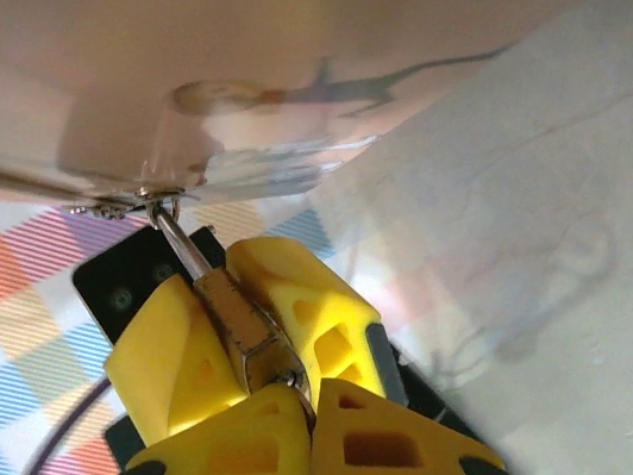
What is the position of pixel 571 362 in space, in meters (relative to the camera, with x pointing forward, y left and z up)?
(0.198, -0.107, -0.052)

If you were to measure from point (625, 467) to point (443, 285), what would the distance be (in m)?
0.133

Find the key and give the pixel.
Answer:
(194,258)

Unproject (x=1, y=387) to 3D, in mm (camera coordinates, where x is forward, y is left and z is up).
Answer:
(691, 478, -228)

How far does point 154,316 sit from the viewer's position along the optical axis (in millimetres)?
96

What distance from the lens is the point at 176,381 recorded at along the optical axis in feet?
0.290

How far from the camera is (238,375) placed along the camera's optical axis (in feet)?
0.301

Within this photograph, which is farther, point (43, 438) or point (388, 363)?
point (43, 438)

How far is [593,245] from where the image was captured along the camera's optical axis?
149mm

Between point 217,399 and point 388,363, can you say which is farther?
point 388,363

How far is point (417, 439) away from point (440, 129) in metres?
0.161

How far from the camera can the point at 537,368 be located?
0.233m

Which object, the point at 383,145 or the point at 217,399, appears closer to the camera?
the point at 217,399

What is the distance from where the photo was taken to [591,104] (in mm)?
122

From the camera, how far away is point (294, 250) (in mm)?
111

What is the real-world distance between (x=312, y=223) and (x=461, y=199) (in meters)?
0.535

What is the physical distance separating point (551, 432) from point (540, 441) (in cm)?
2.6

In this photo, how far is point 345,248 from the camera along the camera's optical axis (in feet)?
1.942
